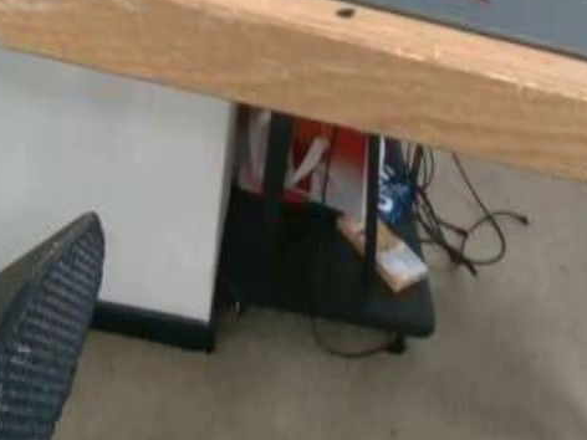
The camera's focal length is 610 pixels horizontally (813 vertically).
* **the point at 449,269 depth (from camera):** 142.6 cm
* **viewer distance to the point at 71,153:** 95.4 cm
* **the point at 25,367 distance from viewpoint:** 8.9 cm
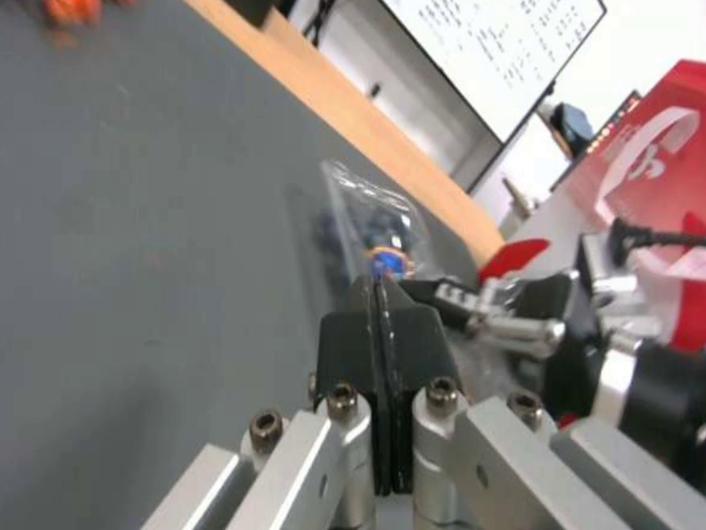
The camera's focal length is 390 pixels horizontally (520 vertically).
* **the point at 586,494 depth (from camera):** 6.5 cm
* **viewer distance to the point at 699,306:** 32.8 cm
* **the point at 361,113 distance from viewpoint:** 61.9 cm
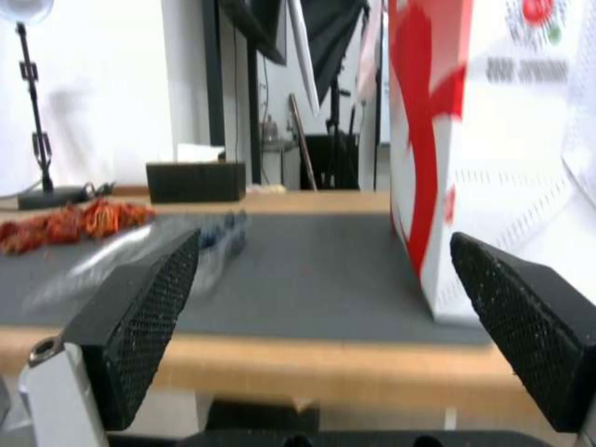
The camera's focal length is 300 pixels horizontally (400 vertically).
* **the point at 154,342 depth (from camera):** 8.5 cm
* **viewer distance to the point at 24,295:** 33.1 cm
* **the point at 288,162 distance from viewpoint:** 224.2 cm
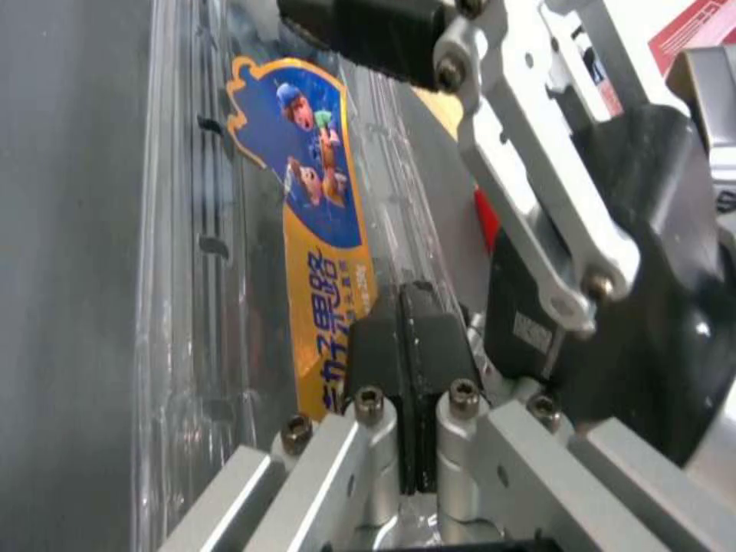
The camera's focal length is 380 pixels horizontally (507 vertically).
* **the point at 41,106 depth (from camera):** 10.5 cm
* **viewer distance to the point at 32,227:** 9.2 cm
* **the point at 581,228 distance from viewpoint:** 6.6 cm
